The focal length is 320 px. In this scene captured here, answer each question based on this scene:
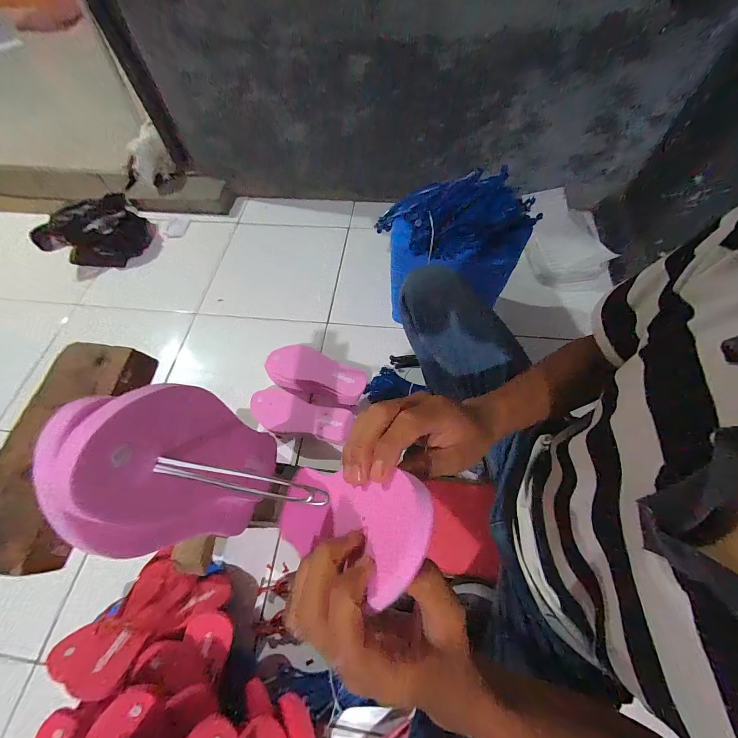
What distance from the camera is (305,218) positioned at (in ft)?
3.682

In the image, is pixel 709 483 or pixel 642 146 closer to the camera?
pixel 709 483

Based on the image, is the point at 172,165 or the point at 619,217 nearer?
the point at 619,217

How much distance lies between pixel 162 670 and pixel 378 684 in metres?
0.527

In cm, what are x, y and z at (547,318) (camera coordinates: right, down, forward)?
(47.6, -13.5, 84.5)

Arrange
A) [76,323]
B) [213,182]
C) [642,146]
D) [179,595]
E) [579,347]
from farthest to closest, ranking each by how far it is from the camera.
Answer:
1. [213,182]
2. [76,323]
3. [642,146]
4. [179,595]
5. [579,347]

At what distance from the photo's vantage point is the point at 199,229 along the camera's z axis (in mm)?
1093

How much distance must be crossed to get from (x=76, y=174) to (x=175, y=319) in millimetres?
963

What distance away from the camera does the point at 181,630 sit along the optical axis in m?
0.502

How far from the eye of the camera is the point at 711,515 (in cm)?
15.2

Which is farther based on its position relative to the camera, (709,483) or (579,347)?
(579,347)

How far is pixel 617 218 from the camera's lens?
0.809 m

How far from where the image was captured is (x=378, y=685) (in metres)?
0.153

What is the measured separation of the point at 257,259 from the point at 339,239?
29.4 centimetres

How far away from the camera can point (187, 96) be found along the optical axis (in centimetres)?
85.1

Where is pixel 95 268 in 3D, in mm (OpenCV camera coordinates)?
(-872, -320, 1011)

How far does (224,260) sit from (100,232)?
358 mm

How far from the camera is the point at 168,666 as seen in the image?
1.547 feet

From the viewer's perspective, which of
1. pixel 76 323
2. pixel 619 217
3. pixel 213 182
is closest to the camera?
pixel 619 217

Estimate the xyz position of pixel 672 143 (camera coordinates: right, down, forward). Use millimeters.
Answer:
(660, -490, 689)

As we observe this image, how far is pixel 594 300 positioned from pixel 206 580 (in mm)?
1090

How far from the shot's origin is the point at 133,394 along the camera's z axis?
0.195 metres

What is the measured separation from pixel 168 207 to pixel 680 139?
143.4 cm
